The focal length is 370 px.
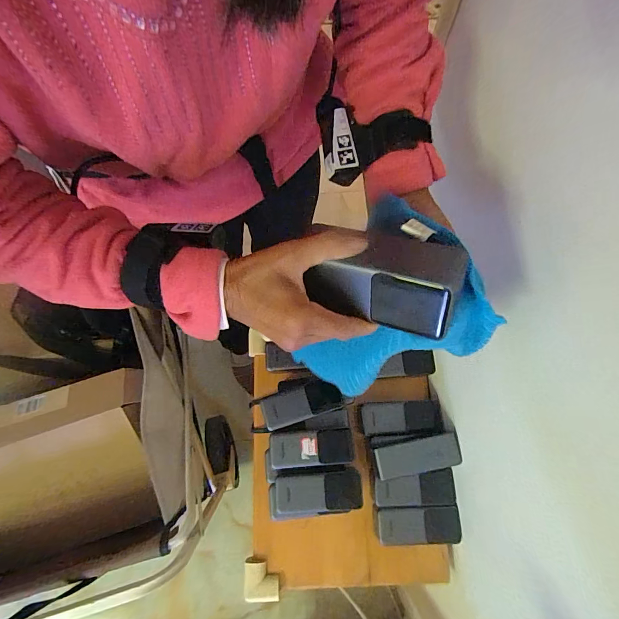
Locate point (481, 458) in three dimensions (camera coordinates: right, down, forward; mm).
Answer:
(240, 208, 515)

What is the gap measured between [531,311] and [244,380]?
0.895 metres

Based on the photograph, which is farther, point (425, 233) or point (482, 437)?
point (482, 437)

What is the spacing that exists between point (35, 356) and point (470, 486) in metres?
0.874

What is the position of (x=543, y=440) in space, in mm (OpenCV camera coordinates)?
(239, 134, 377)

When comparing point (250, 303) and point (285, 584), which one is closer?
point (250, 303)

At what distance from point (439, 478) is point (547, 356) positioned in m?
0.344

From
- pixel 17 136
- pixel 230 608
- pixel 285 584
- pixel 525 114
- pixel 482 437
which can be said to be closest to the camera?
pixel 17 136

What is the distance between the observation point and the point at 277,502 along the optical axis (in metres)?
0.551

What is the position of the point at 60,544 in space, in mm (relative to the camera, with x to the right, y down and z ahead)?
(-454, 429, 672)

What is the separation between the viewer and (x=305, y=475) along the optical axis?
566 mm

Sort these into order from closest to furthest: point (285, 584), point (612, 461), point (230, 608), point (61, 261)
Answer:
point (61, 261) → point (612, 461) → point (285, 584) → point (230, 608)

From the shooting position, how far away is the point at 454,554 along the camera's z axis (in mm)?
623

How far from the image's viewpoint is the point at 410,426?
2.062 ft

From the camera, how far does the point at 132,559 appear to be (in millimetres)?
587

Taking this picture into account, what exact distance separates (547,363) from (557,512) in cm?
14.8

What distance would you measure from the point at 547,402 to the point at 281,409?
367mm

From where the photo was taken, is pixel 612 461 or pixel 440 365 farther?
pixel 440 365

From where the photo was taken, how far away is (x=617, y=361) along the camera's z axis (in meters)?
0.290

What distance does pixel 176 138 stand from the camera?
269mm

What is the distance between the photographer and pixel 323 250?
262 mm

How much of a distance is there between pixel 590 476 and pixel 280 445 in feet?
1.289

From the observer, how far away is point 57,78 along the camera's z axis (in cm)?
19.0
